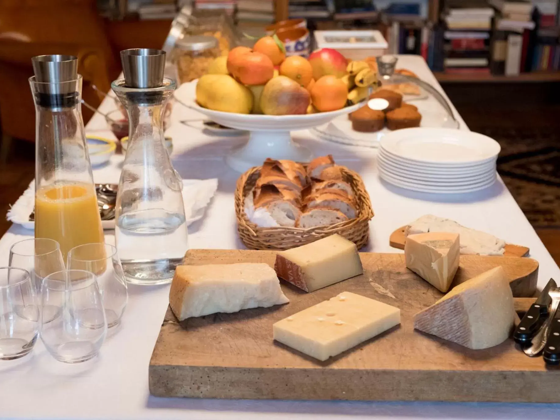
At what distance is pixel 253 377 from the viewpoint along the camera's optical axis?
2.44 ft

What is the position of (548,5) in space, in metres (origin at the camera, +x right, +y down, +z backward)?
(1.61, -1.23, -4.22)

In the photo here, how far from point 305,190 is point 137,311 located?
1.44 feet

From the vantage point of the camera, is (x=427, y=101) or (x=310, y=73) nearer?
(x=310, y=73)

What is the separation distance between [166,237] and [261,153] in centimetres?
56

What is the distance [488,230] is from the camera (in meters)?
1.22

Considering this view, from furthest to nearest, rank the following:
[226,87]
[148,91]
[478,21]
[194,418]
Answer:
[478,21] > [226,87] > [148,91] > [194,418]

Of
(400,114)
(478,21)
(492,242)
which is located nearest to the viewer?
(492,242)

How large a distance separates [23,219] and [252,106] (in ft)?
1.73

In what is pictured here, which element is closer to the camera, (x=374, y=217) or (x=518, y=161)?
(x=374, y=217)

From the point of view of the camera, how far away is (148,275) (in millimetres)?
1004

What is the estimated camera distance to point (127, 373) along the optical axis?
810 millimetres

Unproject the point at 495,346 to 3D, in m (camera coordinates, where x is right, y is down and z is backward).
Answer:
(0.24, 0.15, -0.78)

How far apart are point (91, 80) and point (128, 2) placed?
4.47 ft

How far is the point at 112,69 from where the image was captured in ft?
11.5

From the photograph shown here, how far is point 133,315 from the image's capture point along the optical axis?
930 mm

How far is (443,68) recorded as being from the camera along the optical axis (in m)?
4.27

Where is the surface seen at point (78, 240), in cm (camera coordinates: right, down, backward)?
(-28, 4, -96)

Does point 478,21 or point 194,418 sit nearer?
point 194,418

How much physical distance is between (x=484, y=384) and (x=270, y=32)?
1.76 metres

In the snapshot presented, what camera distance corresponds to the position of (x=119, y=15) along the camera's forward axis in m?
4.15

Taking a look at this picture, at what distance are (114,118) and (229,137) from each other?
0.35 metres

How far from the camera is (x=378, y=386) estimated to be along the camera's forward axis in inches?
29.3
